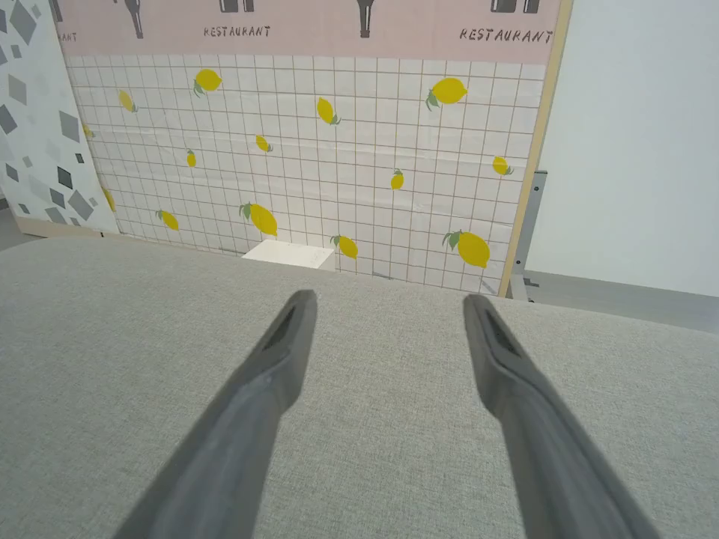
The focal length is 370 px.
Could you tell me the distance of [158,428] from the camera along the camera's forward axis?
0.270m

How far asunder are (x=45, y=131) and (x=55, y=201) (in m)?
0.253

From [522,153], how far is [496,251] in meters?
0.237

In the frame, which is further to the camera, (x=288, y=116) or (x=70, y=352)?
(x=288, y=116)

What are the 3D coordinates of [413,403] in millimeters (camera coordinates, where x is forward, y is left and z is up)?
(285, -42, -105)

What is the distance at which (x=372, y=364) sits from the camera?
323 mm

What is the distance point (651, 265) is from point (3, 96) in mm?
1967

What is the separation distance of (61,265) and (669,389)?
2.301 feet

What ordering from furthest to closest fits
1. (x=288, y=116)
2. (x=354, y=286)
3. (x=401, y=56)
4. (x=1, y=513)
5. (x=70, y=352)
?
(x=288, y=116), (x=401, y=56), (x=354, y=286), (x=70, y=352), (x=1, y=513)

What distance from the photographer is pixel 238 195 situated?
1.053m

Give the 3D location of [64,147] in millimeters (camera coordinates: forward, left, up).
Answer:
(1159, 917, 379)

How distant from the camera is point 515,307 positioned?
41.9 centimetres

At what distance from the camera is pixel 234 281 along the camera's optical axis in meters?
0.457

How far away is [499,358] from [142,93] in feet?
3.940

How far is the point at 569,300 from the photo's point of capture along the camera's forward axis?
1043mm

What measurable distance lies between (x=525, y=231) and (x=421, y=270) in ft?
0.984

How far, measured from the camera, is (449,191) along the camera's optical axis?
85.9 centimetres

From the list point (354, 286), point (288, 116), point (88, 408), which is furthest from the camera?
point (288, 116)

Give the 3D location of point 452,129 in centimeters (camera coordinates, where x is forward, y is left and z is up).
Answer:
(79.7, -20.5, 30.6)

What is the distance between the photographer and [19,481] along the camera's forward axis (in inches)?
9.32

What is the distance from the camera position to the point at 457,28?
71.4 centimetres

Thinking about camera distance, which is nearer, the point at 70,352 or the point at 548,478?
the point at 548,478
